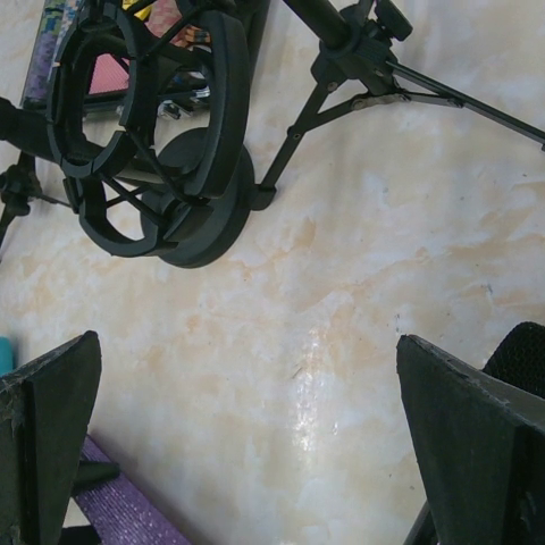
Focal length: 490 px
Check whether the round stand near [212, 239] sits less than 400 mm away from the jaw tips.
Yes
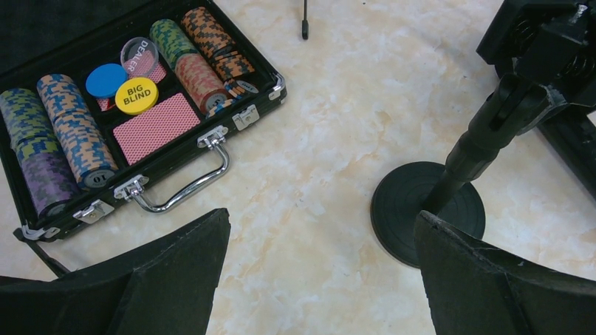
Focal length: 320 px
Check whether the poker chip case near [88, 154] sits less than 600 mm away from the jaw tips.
Yes
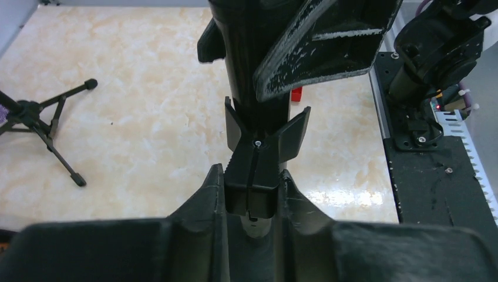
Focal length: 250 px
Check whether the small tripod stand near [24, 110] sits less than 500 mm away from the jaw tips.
Yes
